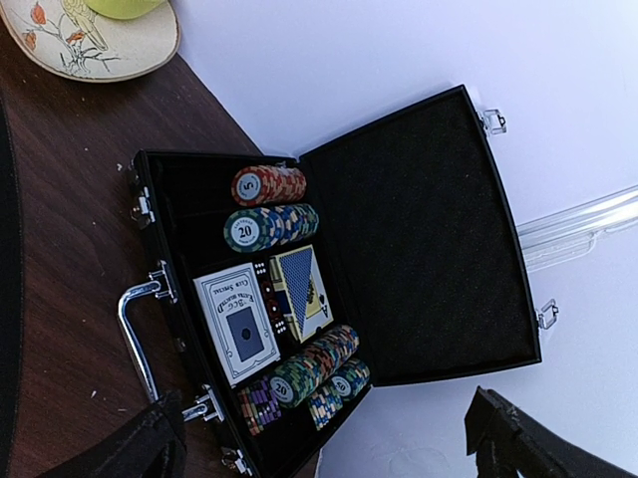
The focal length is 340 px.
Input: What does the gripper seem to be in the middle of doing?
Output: Possibly handling or packing a poker set
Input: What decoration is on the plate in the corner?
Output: It has a painted yellowish bird among thin branches with orange leaves.
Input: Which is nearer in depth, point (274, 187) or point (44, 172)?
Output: point (44, 172)
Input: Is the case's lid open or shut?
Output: Wide open
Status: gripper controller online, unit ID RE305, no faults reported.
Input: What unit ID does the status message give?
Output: RE305
